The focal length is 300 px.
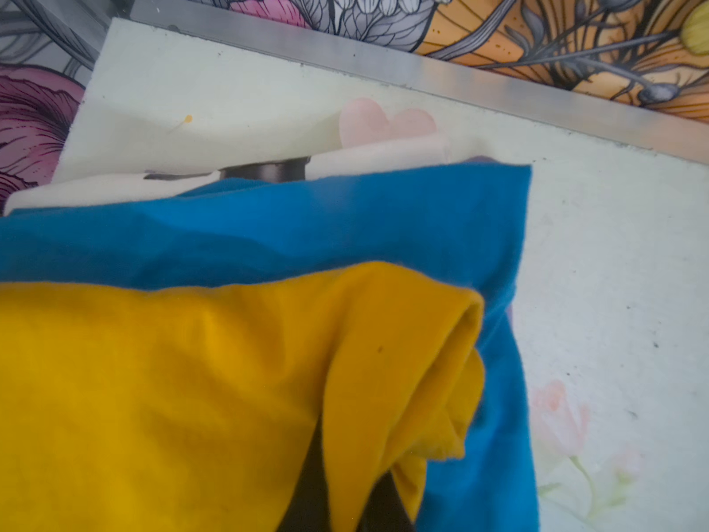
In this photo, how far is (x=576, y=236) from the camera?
0.15m

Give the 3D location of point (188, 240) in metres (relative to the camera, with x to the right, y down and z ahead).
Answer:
(-0.065, -0.009, 0.114)

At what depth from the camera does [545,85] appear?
0.18 m

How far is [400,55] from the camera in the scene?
0.595 ft

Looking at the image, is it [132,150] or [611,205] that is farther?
[132,150]

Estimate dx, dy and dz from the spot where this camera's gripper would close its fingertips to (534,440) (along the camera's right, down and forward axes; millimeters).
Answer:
(86, 27, 47)

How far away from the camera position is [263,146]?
0.17 meters

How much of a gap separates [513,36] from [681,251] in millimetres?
126

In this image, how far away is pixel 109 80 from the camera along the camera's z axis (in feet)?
0.58

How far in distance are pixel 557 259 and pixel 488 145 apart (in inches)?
2.46

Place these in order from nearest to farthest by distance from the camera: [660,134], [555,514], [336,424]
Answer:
[336,424], [555,514], [660,134]

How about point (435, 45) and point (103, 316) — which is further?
point (435, 45)

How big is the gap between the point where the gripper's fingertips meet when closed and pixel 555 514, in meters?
0.12

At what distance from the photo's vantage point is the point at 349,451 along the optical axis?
67 mm

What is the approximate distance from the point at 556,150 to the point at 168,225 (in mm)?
183

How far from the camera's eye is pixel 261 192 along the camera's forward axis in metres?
0.11

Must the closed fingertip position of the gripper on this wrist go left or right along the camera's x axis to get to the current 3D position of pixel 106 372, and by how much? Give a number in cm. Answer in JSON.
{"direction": "left", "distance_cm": 6.6}

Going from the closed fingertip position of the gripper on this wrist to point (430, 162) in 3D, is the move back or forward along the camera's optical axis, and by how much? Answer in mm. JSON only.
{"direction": "forward", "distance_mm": 21}

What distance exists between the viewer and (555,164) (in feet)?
0.49

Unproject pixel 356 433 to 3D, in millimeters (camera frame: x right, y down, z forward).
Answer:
(0, 35, 68)

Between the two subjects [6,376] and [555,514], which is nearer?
[6,376]

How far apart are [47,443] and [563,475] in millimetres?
194

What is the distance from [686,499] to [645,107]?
18.0 cm

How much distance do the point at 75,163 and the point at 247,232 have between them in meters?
0.15

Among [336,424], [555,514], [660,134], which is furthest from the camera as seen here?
[660,134]

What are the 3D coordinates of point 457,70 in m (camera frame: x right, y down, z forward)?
(0.061, -0.110, 0.177)

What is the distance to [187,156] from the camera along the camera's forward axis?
6.64 inches
